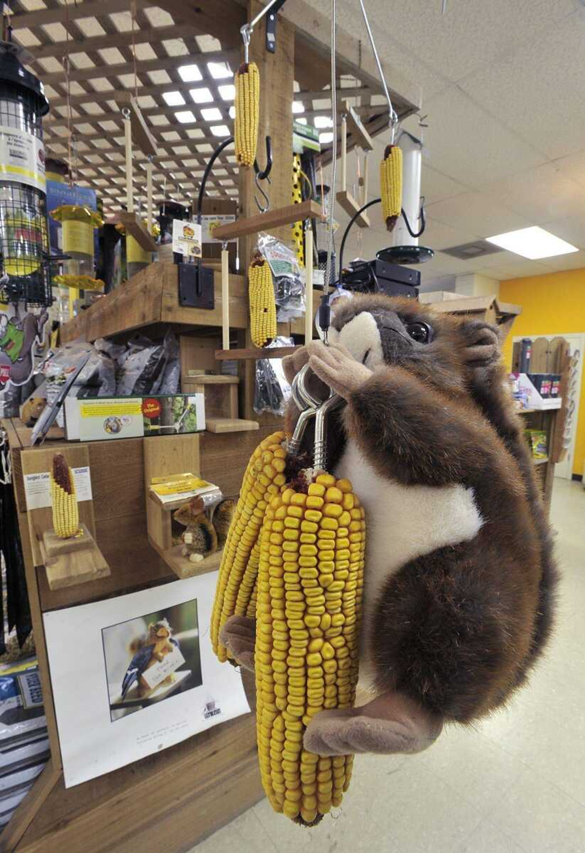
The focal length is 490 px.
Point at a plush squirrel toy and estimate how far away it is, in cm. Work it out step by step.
Location: (429, 524)
Edge pixels: (419, 305), (439, 732)
Size in the image = √((439 - 419)² + (732 - 305)²) = 427 px
Real size ≈ 25.8 cm
Distance = focal length × real size / size in the image = 490 × 25.8 / 427 = 29.6 cm
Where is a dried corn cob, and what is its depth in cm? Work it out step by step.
Location: (308, 640)
Edge pixels: (295, 819), (318, 476)
Size in the image = √((318 - 295)² + (819 - 476)²) = 344 px
Real size ≈ 20.8 cm
Distance = focal length × real size / size in the image = 490 × 20.8 / 344 = 29.6 cm
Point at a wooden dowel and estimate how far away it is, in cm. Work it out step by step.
Location: (309, 281)
Edge pixels: (307, 343), (309, 219)
Size in the image = √((309 - 307)² + (343 - 219)²) = 124 px
Real size ≈ 14.4 cm
Distance = focal length × real size / size in the image = 490 × 14.4 / 124 = 56.9 cm
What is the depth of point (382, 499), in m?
0.308
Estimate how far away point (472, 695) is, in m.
0.284
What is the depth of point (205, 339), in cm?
78.4
